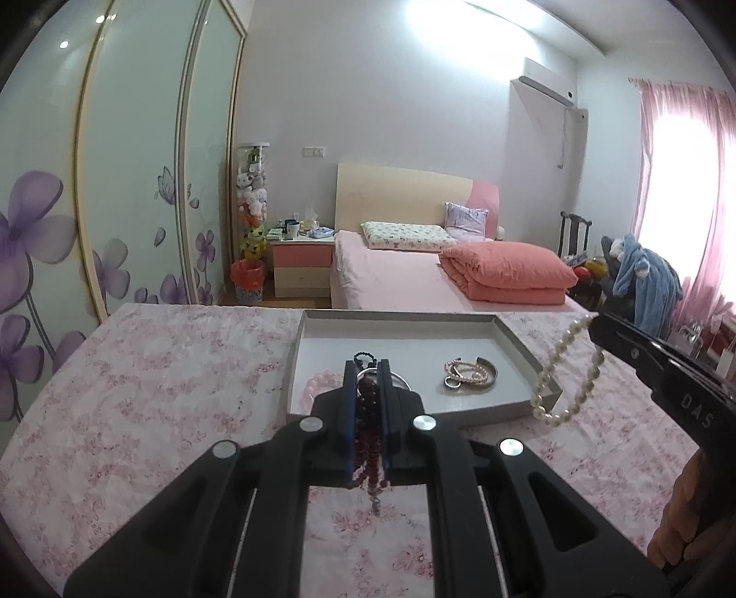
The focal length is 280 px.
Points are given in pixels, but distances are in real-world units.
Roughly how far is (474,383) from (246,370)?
0.29m

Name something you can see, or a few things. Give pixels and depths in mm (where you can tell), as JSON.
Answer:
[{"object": "floral bedspread", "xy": [161, 391], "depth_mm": 267}, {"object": "metal cuff bangle", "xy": [492, 372]}, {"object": "pink bead bracelet", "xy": [322, 384]}, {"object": "dark red bead strand", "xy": [370, 442]}]

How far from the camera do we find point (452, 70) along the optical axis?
1.81 metres

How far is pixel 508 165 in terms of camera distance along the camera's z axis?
89.26 inches

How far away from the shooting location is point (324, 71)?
1.71 meters

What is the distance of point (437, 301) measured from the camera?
4.290ft

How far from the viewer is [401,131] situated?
2033 mm

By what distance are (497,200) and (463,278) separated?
1.39 m

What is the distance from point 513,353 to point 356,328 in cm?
25.2

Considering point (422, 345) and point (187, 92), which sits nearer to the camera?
point (422, 345)

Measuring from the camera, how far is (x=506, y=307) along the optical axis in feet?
4.28

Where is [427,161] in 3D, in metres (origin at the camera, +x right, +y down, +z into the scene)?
(0.516, -1.185, 2.170)

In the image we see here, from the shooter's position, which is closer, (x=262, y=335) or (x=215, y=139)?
(x=262, y=335)

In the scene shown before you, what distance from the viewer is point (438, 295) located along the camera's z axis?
135.4cm

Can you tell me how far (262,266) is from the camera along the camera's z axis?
1.96 m

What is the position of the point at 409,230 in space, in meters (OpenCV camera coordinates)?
(0.319, -0.526, 2.084)

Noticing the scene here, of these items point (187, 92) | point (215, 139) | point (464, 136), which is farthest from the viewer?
point (464, 136)

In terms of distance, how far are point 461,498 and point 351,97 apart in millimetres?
2466
